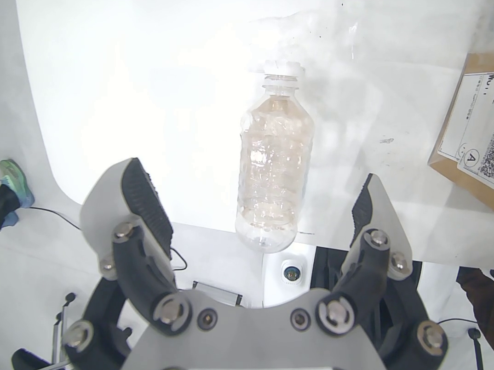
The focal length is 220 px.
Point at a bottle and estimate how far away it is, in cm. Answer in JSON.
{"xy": [278, 129], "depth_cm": 18.0}
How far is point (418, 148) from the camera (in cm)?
22.2
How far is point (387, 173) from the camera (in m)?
0.24
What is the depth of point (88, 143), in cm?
28.1
